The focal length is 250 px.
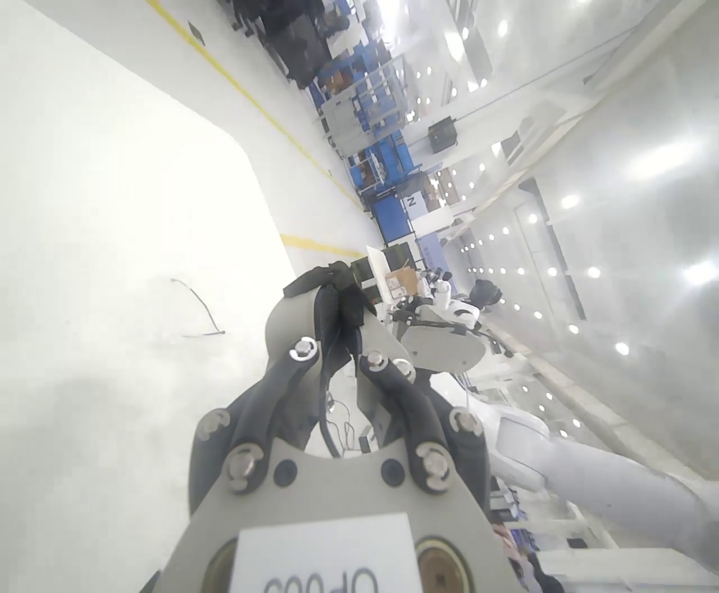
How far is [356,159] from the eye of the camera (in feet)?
18.238

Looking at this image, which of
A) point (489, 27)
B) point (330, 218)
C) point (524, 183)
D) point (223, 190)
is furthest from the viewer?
point (524, 183)

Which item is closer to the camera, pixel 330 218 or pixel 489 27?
pixel 330 218

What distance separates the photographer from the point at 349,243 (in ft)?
13.290

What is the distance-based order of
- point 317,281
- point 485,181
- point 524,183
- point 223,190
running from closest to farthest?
point 317,281
point 223,190
point 524,183
point 485,181

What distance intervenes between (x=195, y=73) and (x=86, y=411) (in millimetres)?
2344

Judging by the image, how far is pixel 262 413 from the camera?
72mm

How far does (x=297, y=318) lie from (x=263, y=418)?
4.4 centimetres

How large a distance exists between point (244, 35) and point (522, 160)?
5214 mm

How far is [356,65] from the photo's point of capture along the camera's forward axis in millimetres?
4543

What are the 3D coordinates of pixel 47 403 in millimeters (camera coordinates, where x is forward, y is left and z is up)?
(196, 234, -85)

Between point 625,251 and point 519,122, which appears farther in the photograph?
point 519,122

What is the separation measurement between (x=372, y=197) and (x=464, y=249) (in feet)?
9.322

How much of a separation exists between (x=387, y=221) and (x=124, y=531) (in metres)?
6.127

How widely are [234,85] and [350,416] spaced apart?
299.3 cm

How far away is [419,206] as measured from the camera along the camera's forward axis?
238.10 inches

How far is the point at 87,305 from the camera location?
239 millimetres

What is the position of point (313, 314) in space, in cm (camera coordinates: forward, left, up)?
(10.6, 1.4, -0.9)

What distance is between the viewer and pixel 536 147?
15.327 ft

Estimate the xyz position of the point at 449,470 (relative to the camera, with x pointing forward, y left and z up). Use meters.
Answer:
(0.060, -0.025, -0.042)

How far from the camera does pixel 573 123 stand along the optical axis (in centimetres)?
421.6

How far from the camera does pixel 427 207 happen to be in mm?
6121

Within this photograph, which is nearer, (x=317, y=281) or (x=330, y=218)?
(x=317, y=281)
